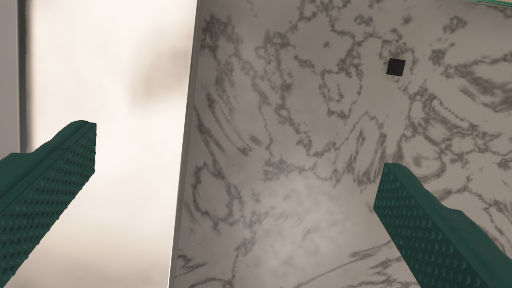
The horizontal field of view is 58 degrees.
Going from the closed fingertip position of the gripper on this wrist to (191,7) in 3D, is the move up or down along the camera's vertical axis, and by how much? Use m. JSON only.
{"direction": "up", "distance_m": 0.083}

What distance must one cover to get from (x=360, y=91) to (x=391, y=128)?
13.0cm

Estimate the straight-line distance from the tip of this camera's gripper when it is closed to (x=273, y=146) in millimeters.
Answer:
966

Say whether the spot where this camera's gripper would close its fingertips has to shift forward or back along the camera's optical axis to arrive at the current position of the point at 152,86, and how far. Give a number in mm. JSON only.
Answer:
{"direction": "forward", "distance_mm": 49}

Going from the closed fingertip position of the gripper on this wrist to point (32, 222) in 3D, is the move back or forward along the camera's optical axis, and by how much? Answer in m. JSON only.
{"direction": "back", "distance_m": 0.067}

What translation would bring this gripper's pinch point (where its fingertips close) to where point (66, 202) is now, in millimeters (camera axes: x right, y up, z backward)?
(-63, -11, 38)

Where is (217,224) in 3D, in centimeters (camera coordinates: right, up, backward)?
(-10.4, -21.8, -123.8)

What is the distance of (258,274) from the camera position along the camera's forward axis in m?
1.294

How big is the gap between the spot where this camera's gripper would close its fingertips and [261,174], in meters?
0.991

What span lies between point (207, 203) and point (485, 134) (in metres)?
0.745

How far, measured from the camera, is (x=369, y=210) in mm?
1241

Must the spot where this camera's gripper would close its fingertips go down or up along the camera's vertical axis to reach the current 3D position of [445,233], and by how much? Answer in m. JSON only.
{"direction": "down", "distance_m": 0.018}

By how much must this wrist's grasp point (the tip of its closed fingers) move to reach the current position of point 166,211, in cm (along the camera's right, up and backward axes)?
(-4.8, -3.1, -7.4)

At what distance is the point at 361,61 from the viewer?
1.110 meters

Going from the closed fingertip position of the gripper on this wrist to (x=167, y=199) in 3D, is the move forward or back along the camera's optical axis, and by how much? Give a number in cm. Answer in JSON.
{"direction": "forward", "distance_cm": 7.2}

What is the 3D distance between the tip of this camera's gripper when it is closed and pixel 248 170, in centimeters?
98.5

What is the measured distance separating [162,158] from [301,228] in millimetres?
1021

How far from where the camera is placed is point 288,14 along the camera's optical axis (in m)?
1.069

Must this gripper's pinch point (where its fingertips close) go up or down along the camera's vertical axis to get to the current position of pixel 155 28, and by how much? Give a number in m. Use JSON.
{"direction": "up", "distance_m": 0.073}

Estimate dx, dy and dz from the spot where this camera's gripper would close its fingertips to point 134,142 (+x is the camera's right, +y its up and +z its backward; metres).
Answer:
(-0.064, 0.011, -0.059)
